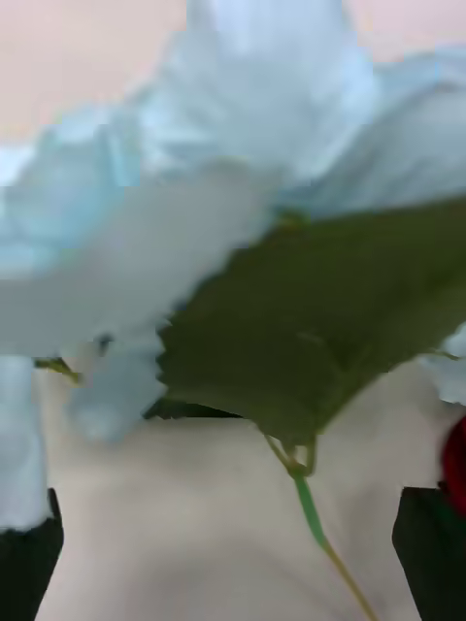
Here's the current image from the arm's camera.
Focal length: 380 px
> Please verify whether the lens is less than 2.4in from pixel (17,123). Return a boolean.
False
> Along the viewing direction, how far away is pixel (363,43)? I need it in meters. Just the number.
0.163
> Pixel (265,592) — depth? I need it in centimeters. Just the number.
15.4
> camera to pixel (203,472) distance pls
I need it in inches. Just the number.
5.9
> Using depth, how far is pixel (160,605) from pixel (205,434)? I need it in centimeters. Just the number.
6.9
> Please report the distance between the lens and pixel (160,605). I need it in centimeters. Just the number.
14.7
